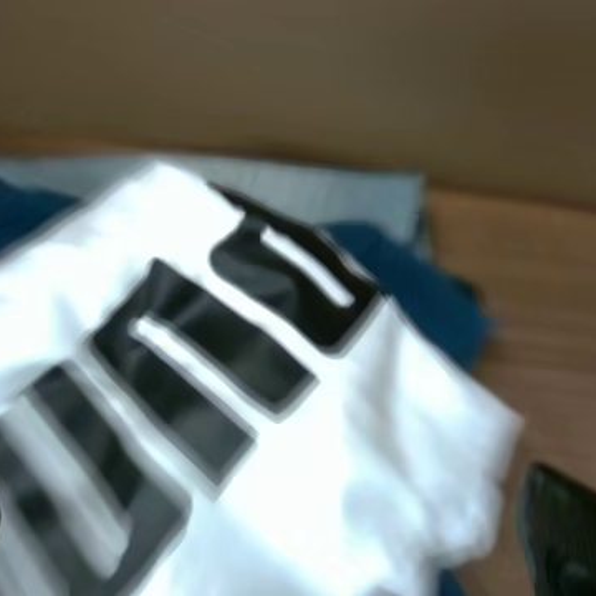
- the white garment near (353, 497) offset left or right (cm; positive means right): +3
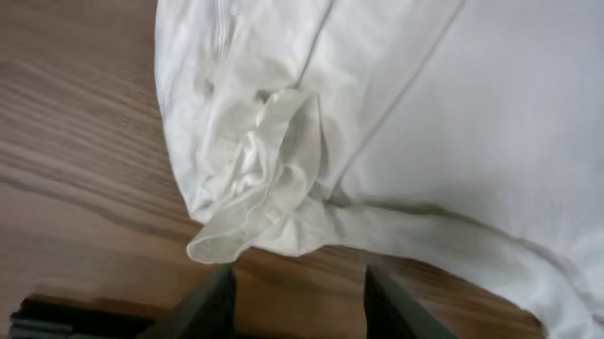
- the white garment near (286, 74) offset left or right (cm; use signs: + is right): -1
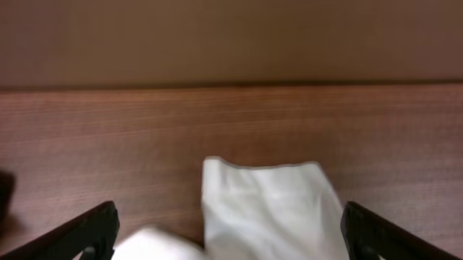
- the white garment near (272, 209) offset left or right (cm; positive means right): +3
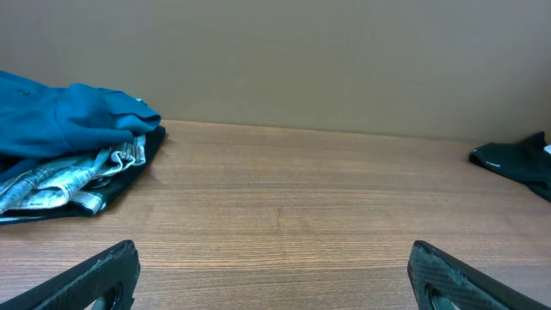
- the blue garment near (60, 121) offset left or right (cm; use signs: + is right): -25
